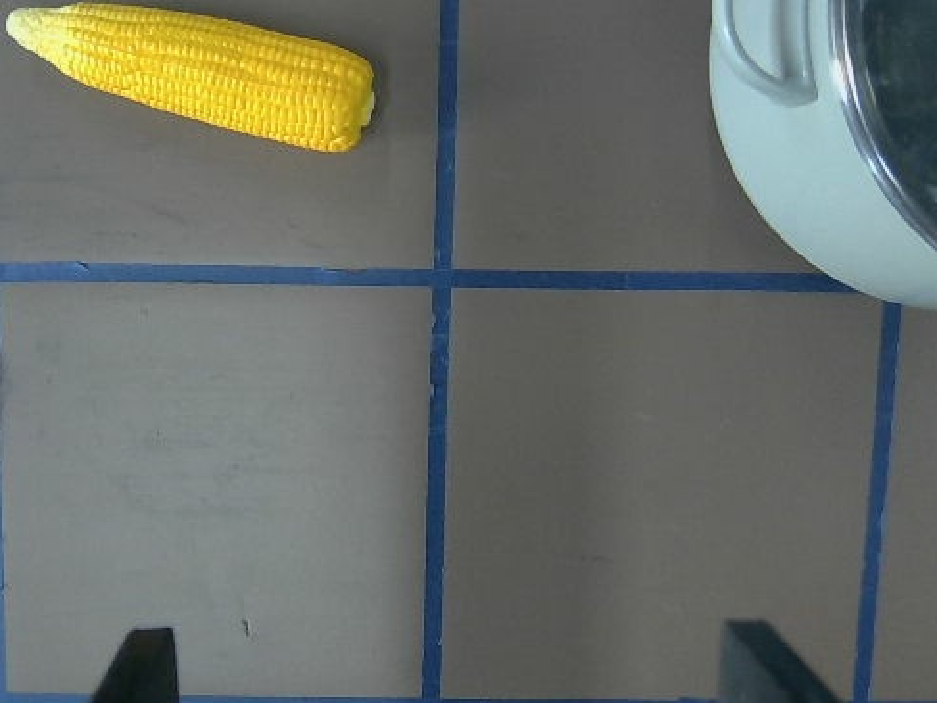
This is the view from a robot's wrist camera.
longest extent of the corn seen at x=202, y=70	0.184 m
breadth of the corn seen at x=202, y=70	0.048 m
